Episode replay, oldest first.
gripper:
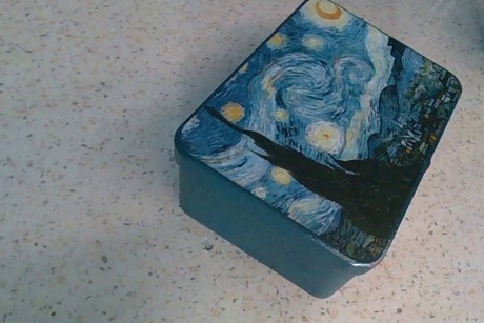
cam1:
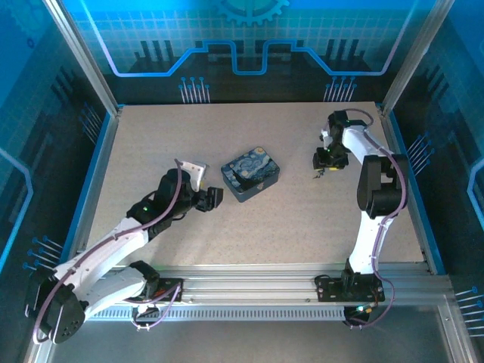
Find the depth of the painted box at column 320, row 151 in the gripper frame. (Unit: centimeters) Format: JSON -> {"answer_cm": 23.2}
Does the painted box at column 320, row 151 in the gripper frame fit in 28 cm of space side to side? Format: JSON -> {"answer": true}
